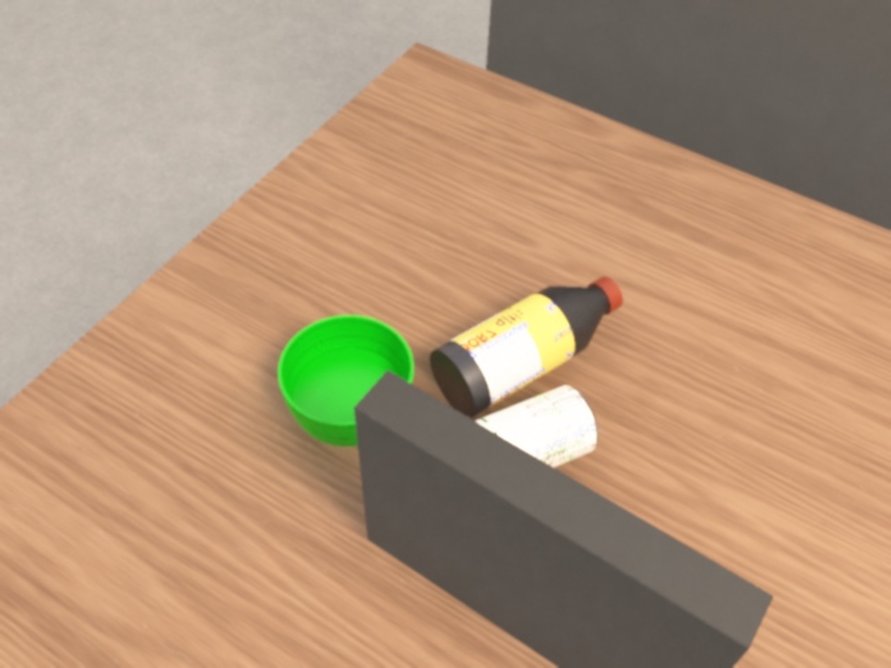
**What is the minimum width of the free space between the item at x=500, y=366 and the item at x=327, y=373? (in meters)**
0.015

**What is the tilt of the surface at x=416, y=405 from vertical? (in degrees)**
90

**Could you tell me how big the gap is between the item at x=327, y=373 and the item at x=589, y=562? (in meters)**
0.051

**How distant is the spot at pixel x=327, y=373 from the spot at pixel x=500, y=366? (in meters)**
0.144

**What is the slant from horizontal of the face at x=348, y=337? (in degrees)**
80

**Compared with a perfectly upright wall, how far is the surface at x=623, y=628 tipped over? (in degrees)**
0

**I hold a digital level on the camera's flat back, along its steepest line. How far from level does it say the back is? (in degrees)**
38

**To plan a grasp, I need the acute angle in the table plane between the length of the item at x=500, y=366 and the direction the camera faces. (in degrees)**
53

